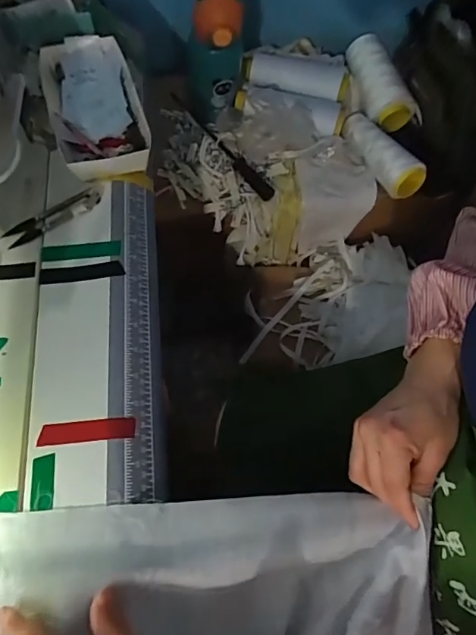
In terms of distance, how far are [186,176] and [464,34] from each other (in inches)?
17.64

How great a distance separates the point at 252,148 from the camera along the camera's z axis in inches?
30.20

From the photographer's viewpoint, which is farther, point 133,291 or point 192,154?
point 192,154

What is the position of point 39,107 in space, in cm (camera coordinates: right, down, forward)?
(-23.7, -25.2, 56.0)

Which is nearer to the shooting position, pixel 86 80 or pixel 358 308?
pixel 86 80

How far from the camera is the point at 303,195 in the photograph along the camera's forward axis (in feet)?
2.413

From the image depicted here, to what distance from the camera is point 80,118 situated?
21.03 inches

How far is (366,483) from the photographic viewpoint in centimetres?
39.7

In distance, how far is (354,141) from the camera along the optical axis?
764mm

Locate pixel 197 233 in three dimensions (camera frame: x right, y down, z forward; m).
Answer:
(-0.064, -0.133, 0.739)

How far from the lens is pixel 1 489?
0.366m

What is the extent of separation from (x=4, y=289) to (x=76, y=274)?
6.9cm

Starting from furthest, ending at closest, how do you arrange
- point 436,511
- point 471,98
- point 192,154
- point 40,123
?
point 192,154 → point 471,98 → point 40,123 → point 436,511

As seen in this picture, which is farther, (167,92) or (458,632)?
(167,92)

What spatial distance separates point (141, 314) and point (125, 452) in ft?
0.432

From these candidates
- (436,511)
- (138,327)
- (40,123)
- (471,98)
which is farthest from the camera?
(471,98)

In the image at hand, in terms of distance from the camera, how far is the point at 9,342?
0.423 meters

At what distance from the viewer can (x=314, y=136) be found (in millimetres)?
758

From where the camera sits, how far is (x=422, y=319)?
0.449 metres

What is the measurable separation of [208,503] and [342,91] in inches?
27.03

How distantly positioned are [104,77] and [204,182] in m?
0.217

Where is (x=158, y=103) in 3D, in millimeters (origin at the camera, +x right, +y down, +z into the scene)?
(-139, -375, 820)

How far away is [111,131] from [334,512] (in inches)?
17.93
